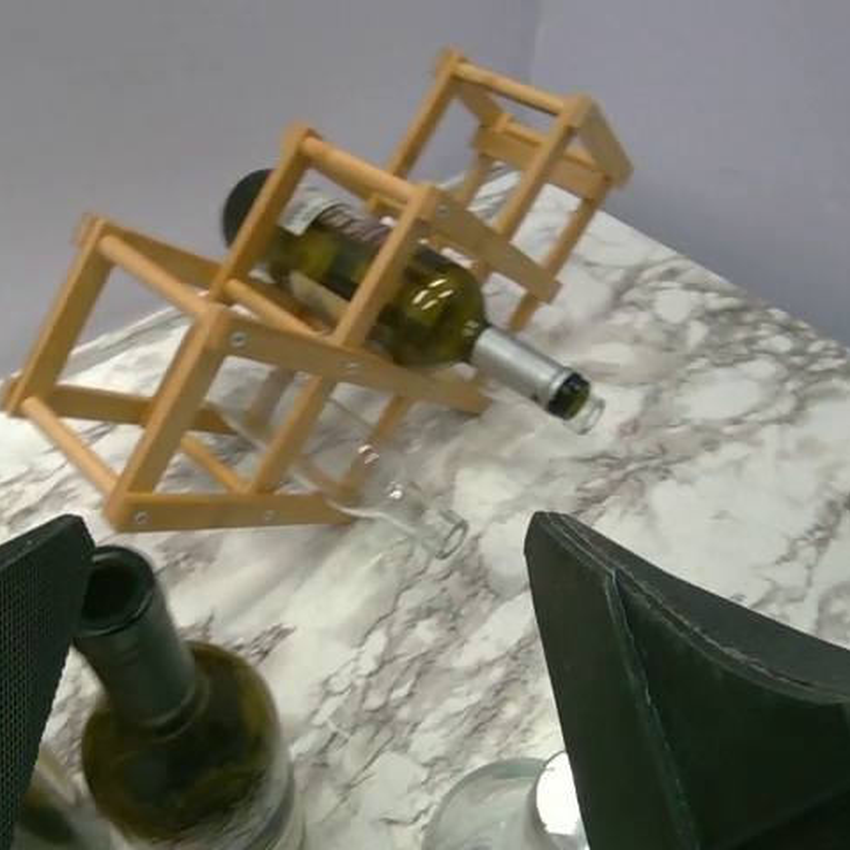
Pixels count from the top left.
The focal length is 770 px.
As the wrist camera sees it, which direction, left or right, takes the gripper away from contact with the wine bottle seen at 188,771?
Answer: right
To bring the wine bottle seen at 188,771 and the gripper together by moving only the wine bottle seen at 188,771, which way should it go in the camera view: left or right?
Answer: right
